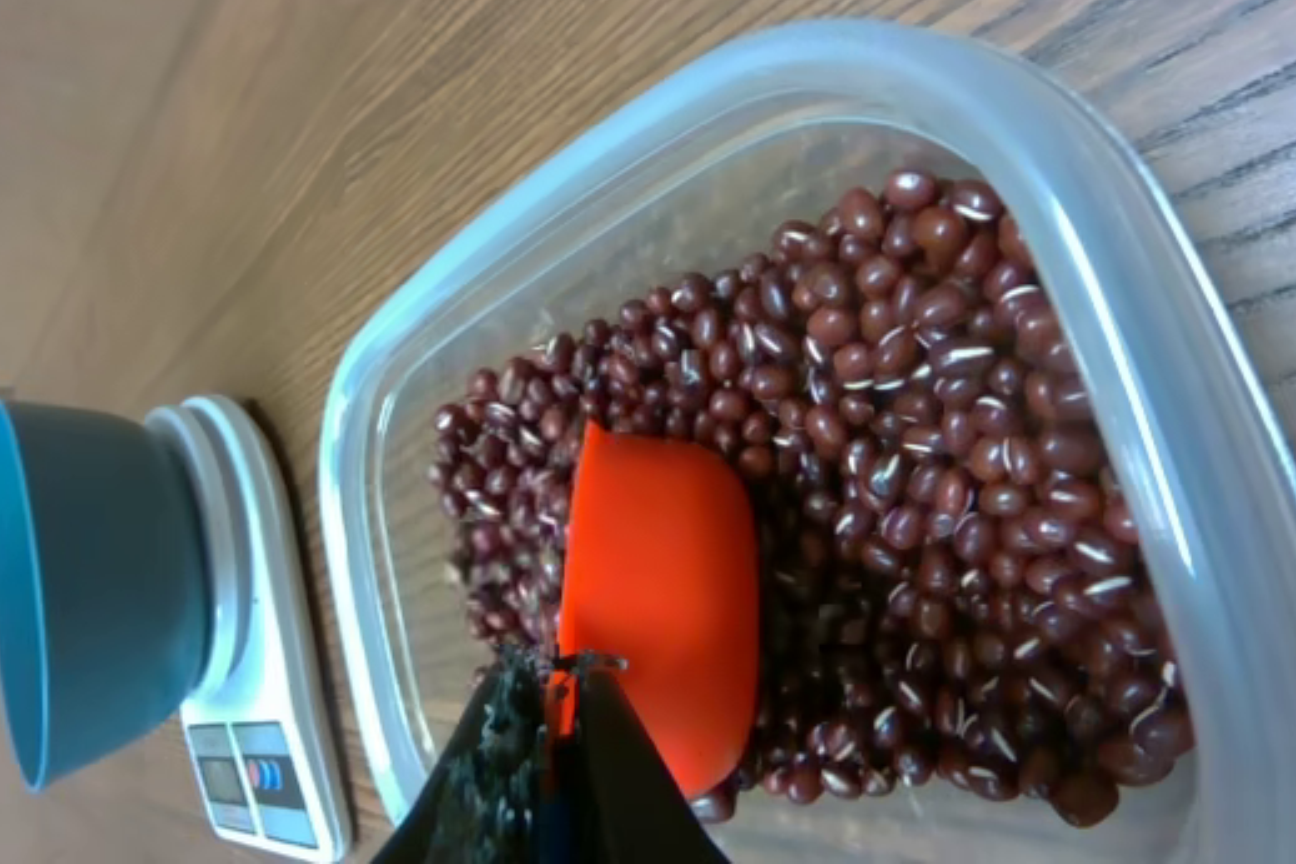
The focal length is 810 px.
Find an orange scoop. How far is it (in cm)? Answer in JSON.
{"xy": [660, 575], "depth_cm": 12.1}
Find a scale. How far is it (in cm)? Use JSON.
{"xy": [255, 717], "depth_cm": 36.1}
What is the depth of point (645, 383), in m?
0.156
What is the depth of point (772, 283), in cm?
13.4
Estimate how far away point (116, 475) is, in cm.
32.3
